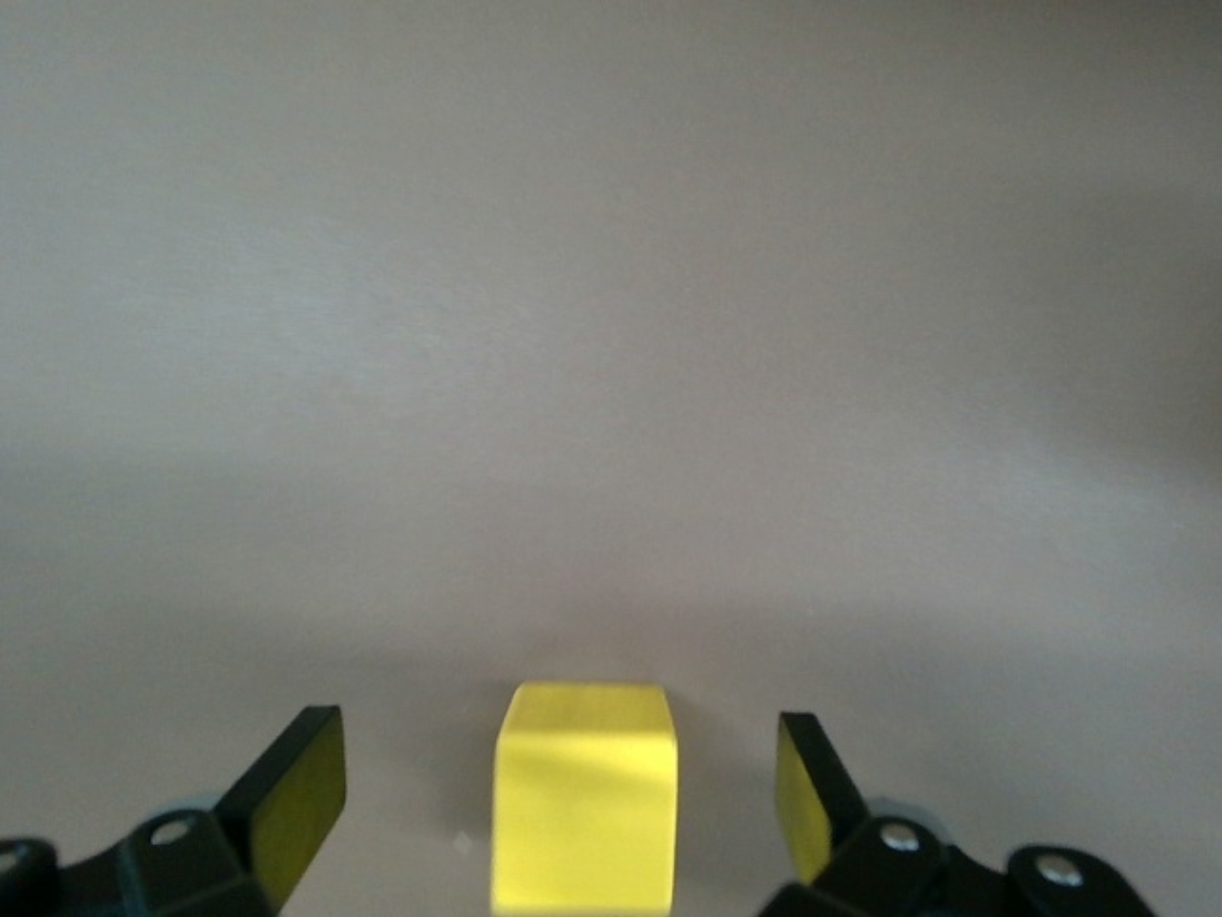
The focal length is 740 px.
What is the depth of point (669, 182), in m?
0.25
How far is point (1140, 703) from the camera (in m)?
0.25
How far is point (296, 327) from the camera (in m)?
0.25
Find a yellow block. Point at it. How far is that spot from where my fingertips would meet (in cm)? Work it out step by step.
Where the fingertips would meet: pixel (567, 730), depth: about 16.4 cm
Yellow block: pixel (583, 795), depth: about 19.4 cm
Forward = object depth - fingertip depth = 19.4 - 16.4 = 3.0 cm
Right of the fingertips: about 0.2 cm
Down from the fingertips: about 2.8 cm
Straight-line distance = sqrt(forward^2 + right^2 + down^2) = sqrt(3.0^2 + 0.2^2 + 2.8^2) = 4.1 cm
